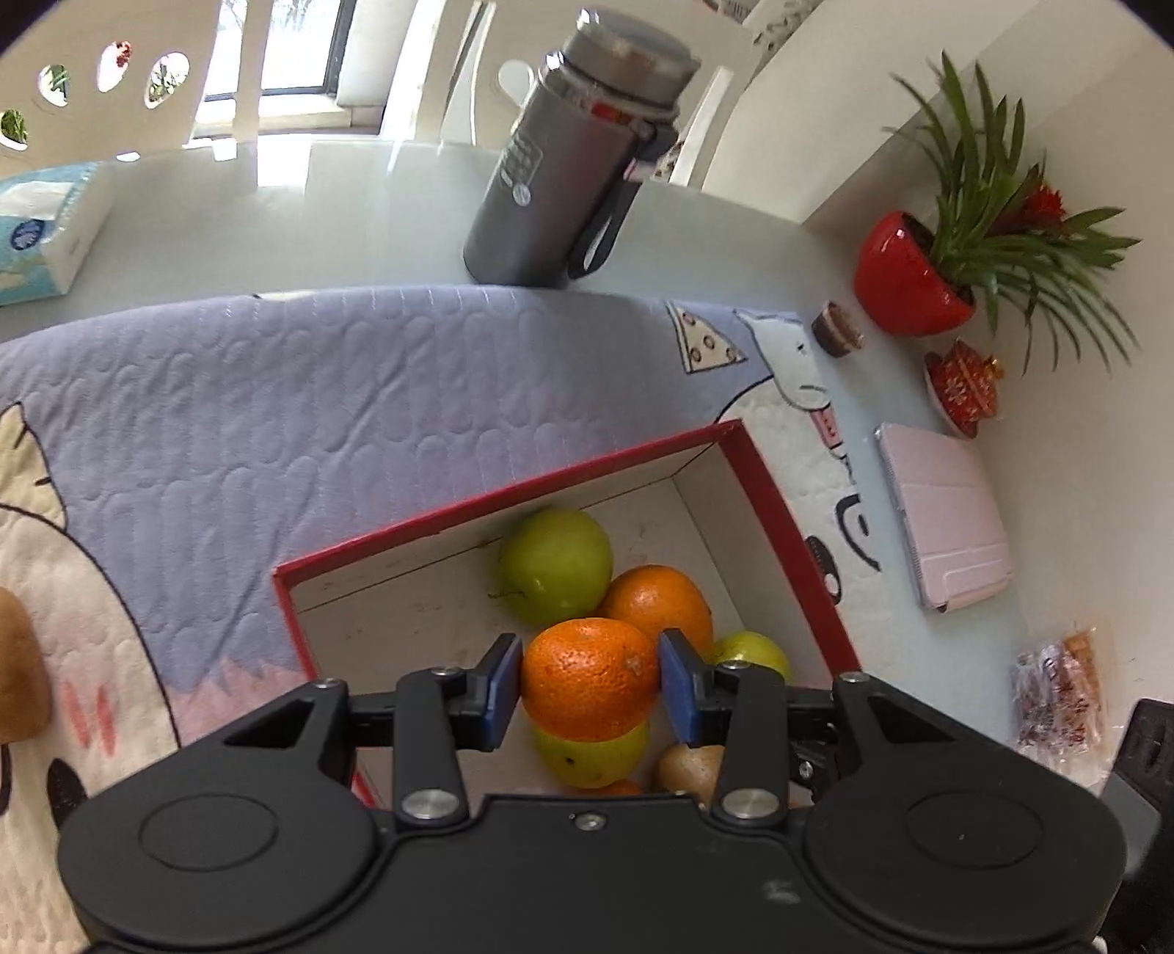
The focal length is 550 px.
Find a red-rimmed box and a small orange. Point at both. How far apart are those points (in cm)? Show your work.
Red-rimmed box: at (393, 601), depth ≈ 22.1 cm
Small orange: at (588, 674), depth ≈ 12.8 cm
Difference in the image plane ≈ 8.3 cm
Depth difference = 22.1 - 12.8 = 9.3 cm
Distance = √(difference in the image plane² + depth difference²) = √(8.3² + 9.3²) = 12.5 cm
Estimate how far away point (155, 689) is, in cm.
16.4
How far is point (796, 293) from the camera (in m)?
0.491
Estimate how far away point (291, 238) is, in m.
0.281
